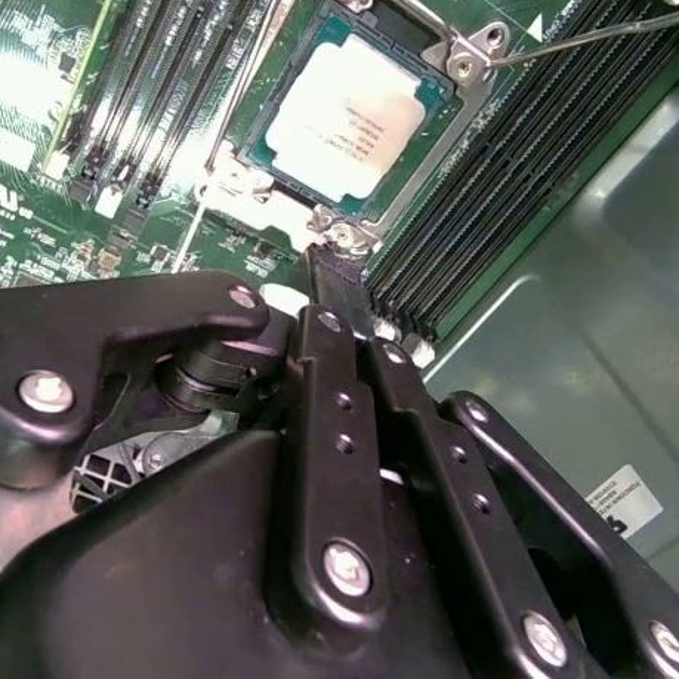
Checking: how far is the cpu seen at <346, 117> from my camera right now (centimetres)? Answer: 19.2 centimetres.
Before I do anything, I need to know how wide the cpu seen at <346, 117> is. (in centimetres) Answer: 4.3 centimetres.
